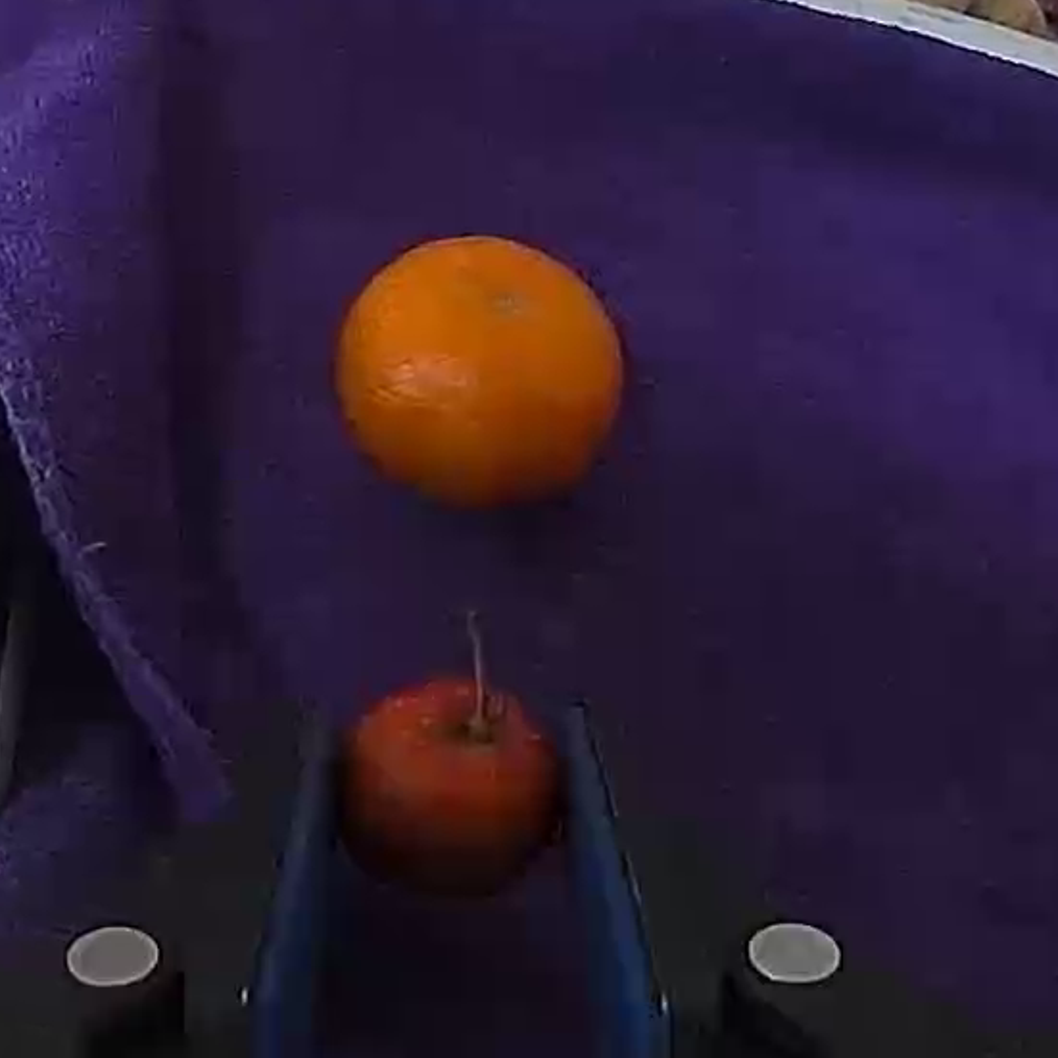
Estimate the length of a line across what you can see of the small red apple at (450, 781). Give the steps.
Physical size ≈ 2.1 cm
Endpoints: (427, 681), (475, 889)
Size in the image = √((475 − 427)² + (889 − 681)²) = 213 px
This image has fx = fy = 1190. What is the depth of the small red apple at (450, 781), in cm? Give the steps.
Depth = focal length × physical size / size in the image = 1190 × 2.1 / 213 = 11.7 cm
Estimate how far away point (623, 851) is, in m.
0.09
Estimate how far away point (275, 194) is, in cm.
20.2
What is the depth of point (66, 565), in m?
0.12
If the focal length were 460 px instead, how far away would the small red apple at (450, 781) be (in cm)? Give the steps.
Depth = focal length × physical size / size in the image = 460 × 2.1 / 213 = 4.5 cm
